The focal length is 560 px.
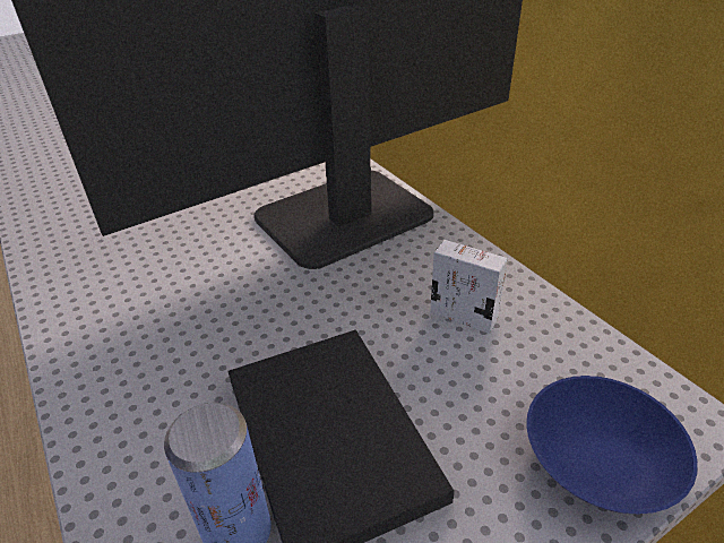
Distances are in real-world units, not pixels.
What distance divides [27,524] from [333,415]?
1314 millimetres

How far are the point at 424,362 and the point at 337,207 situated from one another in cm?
26.3

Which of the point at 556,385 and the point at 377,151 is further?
the point at 377,151

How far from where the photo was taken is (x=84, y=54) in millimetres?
509

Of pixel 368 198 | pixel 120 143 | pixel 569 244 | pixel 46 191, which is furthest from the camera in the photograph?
pixel 569 244

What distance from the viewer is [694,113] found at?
779mm

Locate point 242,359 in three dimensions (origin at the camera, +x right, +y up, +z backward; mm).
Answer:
(-127, -93, -592)

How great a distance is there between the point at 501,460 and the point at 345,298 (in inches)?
10.34

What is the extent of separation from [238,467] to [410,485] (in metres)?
0.156

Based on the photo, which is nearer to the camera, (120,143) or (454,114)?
(120,143)

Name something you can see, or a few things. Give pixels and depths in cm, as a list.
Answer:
- box (335,445): 48.3 cm
- can (218,474): 35.1 cm
- bowl (611,445): 49.4 cm

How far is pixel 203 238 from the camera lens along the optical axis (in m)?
0.771

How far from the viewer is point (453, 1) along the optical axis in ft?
2.347

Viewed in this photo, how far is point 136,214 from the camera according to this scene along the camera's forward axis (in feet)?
2.021

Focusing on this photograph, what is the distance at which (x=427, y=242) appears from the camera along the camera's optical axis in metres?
0.748

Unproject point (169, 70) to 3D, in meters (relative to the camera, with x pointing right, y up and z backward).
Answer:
(-0.193, 0.201, -0.559)

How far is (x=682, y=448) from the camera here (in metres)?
0.464

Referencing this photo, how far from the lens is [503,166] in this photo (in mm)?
1143
